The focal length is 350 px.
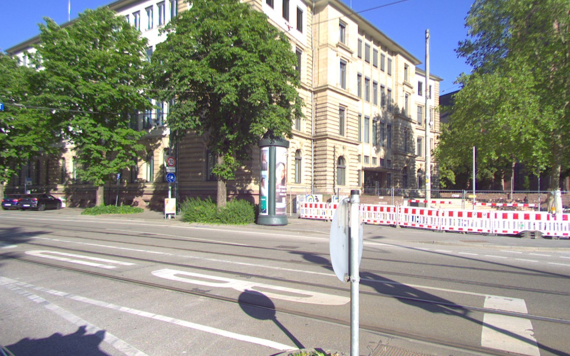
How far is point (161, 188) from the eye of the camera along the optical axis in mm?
31016

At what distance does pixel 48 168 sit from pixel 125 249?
40215mm

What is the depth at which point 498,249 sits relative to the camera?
1095 centimetres

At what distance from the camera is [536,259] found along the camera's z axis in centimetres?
875

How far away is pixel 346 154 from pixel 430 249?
24.7m

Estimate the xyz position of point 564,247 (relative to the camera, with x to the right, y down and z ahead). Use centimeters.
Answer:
(872, 211, 1083)

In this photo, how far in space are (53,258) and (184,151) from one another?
2147 cm

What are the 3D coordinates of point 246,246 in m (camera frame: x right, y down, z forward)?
(-1.12, 1.95, 10.38)

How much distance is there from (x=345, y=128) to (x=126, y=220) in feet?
71.6

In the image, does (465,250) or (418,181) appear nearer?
(465,250)

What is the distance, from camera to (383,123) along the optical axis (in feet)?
139

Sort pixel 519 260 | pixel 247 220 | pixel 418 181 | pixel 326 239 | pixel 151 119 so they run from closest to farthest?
pixel 519 260, pixel 326 239, pixel 247 220, pixel 151 119, pixel 418 181

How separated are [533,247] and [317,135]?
23743 millimetres

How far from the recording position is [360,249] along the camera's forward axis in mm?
10326

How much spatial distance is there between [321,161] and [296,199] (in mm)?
6990

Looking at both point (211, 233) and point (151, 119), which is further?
point (151, 119)

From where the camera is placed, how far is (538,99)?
25437mm

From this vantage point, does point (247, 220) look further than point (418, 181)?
No

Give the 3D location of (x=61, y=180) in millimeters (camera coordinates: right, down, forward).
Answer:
(-25056, 265, 40324)

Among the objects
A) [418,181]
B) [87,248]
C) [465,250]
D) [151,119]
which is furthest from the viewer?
[418,181]

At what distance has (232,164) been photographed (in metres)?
19.2

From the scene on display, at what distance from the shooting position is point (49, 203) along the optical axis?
110 ft

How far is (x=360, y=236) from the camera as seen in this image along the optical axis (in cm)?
1472
